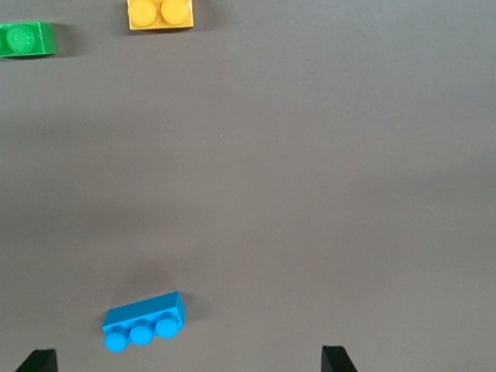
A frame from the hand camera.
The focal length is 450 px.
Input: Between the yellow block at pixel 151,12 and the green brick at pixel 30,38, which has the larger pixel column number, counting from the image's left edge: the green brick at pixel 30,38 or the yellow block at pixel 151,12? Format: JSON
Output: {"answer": "the yellow block"}
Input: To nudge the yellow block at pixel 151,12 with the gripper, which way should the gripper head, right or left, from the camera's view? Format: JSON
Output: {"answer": "left"}
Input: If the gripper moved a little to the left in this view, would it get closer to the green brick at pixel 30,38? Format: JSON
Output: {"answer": "yes"}
